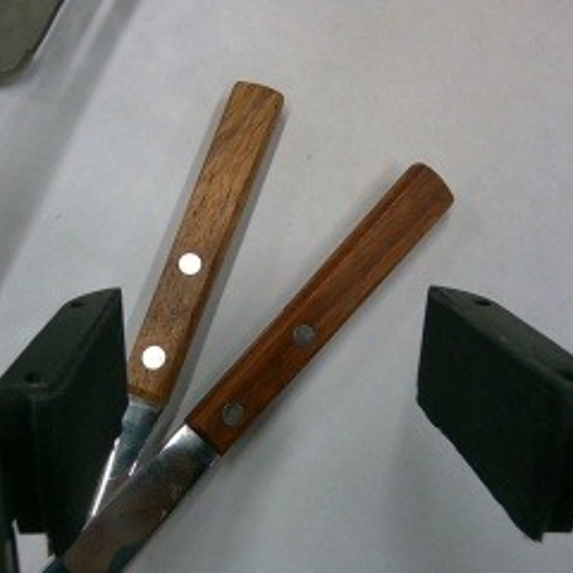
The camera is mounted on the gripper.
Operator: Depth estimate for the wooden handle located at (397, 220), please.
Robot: 14 centimetres.
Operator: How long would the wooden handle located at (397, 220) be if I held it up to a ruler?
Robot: 10 centimetres.
